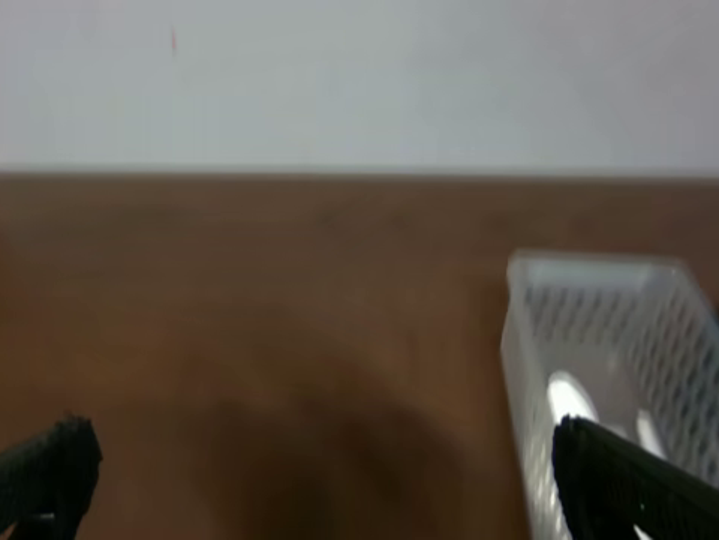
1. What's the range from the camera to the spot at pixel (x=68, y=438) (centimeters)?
8.3
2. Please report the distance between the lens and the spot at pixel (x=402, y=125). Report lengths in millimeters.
594
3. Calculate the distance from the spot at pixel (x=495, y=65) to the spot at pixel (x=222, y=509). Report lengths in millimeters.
508
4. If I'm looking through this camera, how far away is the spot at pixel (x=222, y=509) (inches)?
12.7
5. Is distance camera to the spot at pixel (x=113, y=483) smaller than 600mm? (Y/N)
Y
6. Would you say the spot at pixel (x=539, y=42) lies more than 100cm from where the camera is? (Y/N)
N
